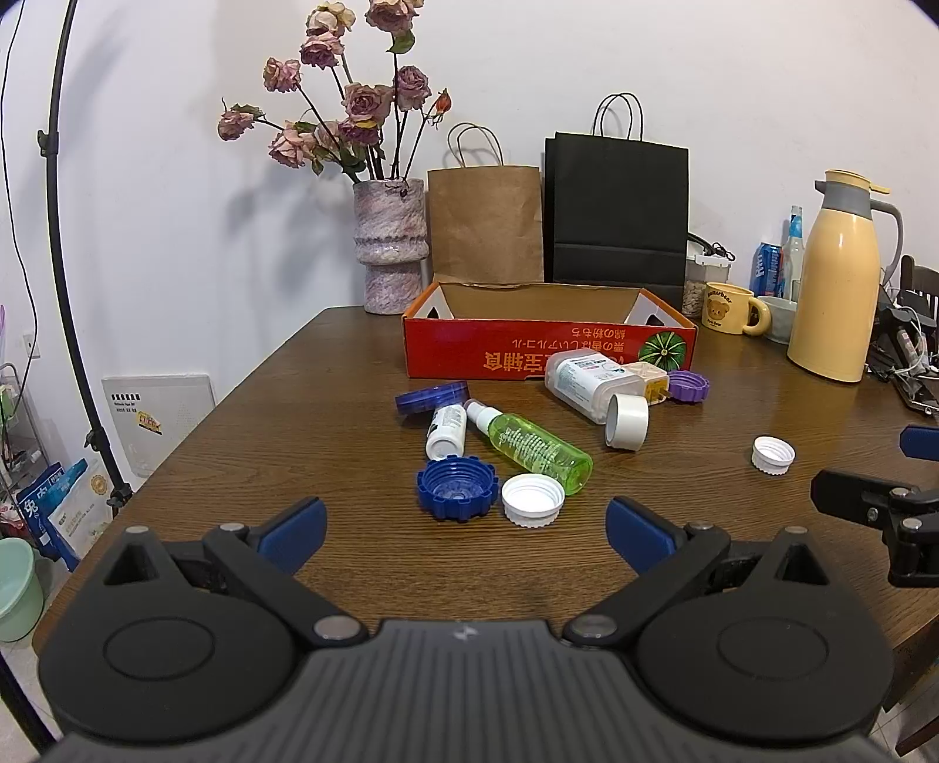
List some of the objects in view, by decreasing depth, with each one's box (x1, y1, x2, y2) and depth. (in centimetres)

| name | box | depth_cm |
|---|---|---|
| clear plastic bottle | [776, 205, 805, 302] | 75.1 |
| brown paper bag | [427, 123, 544, 283] | 74.0 |
| black paper bag | [545, 133, 689, 309] | 67.9 |
| yellow mug | [701, 282, 771, 336] | 66.1 |
| red cardboard box | [403, 281, 697, 380] | 46.1 |
| purple plastic cap | [668, 370, 710, 403] | 41.6 |
| small white bottle | [545, 349, 646, 424] | 38.6 |
| blue plastic cap | [395, 381, 470, 416] | 36.7 |
| white plastic cap | [464, 399, 502, 434] | 35.8 |
| small white bottle | [425, 404, 467, 461] | 32.7 |
| white plastic cap | [605, 394, 648, 451] | 32.4 |
| green bottle | [465, 400, 593, 495] | 30.4 |
| white plastic cap | [752, 436, 796, 475] | 29.7 |
| blue plastic cap | [417, 455, 499, 522] | 28.6 |
| white plastic cap | [501, 474, 565, 528] | 27.0 |

